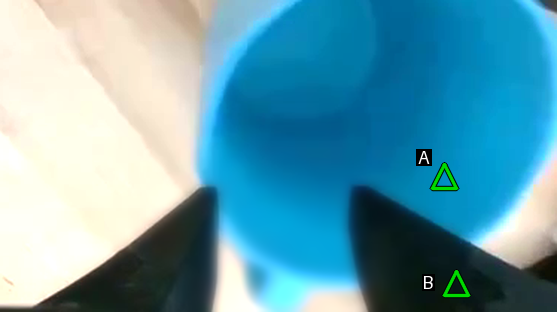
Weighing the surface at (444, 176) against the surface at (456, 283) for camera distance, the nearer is the surface at (456, 283).
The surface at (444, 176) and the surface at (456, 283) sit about 0.085 m from each other.
